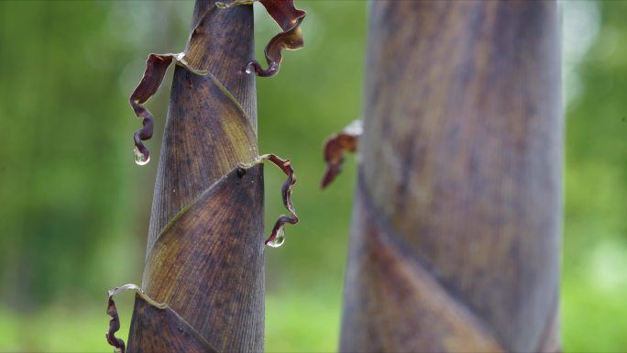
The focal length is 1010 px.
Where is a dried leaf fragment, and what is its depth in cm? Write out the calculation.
Position in the image: (147, 93)
Opposite edges: (136, 161), (166, 54)
Size in the image = sqrt((166 - 136)^2 + (161 - 54)^2) = 111 px
Real size ≈ 5.5 cm
Depth = focal length * real size / size in the image = 1010 * 5.5 / 111 = 50.0 cm
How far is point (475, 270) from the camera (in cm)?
48.1
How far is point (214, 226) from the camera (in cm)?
47.6
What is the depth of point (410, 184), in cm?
49.5
